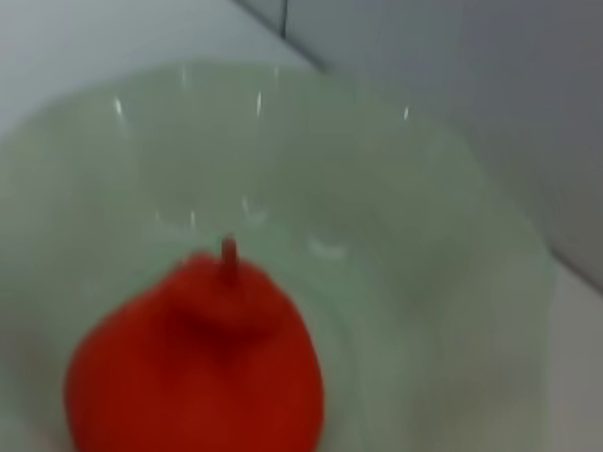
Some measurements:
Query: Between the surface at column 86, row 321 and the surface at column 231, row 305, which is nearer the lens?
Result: The surface at column 231, row 305.
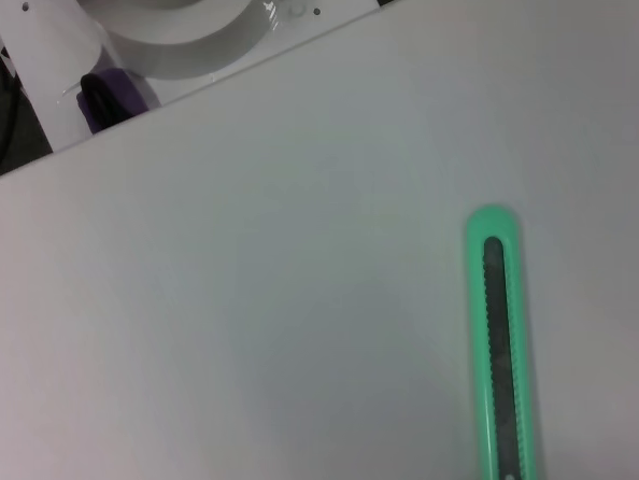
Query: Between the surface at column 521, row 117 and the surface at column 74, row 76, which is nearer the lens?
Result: The surface at column 521, row 117.
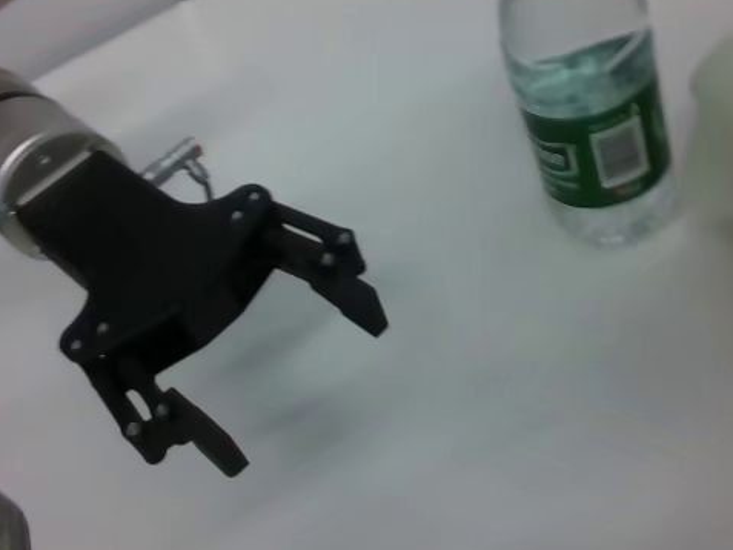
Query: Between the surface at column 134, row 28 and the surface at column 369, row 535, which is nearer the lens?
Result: The surface at column 369, row 535.
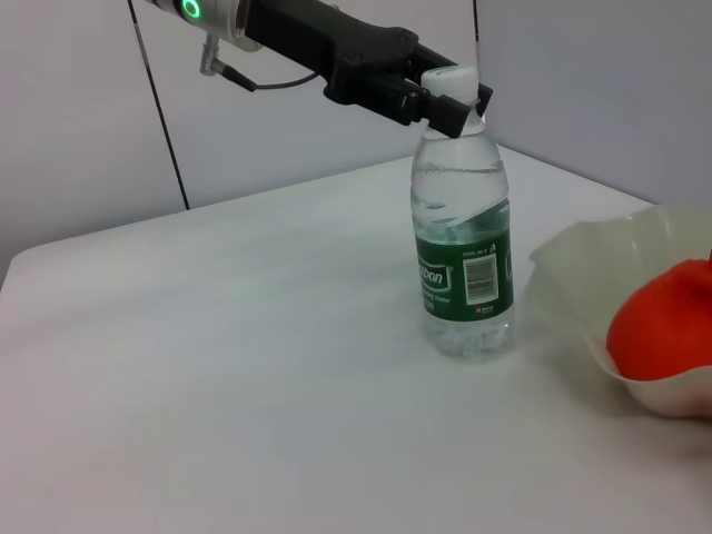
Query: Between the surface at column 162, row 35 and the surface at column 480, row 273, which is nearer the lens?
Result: The surface at column 480, row 273.
